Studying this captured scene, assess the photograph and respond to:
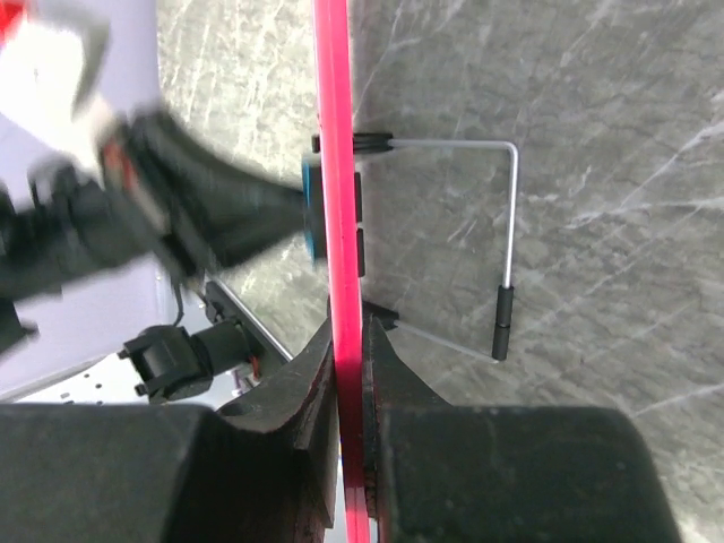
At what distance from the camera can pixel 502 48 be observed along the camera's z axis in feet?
0.85

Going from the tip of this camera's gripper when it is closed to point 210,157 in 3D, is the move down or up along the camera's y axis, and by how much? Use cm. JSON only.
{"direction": "up", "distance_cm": 8.3}

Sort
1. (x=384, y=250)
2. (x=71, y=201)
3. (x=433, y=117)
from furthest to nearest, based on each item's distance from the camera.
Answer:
(x=384, y=250) > (x=433, y=117) > (x=71, y=201)

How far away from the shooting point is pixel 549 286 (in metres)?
0.28

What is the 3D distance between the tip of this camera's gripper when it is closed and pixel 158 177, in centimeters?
15.7

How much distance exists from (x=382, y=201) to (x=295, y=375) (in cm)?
28.0

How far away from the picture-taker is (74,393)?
476mm

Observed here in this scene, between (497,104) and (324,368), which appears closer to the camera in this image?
(324,368)

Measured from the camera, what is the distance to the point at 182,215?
250 mm

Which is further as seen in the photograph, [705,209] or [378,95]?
[378,95]

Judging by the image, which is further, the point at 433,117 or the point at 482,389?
the point at 482,389

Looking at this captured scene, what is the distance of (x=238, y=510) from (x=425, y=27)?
0.31 metres

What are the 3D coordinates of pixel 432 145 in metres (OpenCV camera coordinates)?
(0.043, -0.086, 0.309)

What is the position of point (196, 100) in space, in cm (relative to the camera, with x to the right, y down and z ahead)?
(-21.0, -20.4, 53.1)

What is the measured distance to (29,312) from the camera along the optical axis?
0.69 meters

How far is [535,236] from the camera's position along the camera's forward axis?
27.6 centimetres

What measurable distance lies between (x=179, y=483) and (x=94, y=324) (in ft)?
2.92

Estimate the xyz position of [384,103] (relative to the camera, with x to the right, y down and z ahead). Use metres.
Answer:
(0.010, -0.124, 0.332)

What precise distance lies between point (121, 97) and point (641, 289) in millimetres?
655

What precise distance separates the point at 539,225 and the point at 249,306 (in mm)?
412

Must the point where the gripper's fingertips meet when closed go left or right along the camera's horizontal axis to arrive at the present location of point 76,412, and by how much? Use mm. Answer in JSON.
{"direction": "left", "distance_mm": 17}

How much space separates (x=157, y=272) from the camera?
31.47 inches

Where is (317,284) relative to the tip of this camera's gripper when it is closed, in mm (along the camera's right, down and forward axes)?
(-50, -3, 310)

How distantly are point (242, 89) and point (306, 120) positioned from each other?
0.351 ft

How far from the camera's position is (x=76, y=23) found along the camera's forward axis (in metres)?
0.19

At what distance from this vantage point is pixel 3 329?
0.888ft

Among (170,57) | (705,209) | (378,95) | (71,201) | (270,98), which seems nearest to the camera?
(705,209)
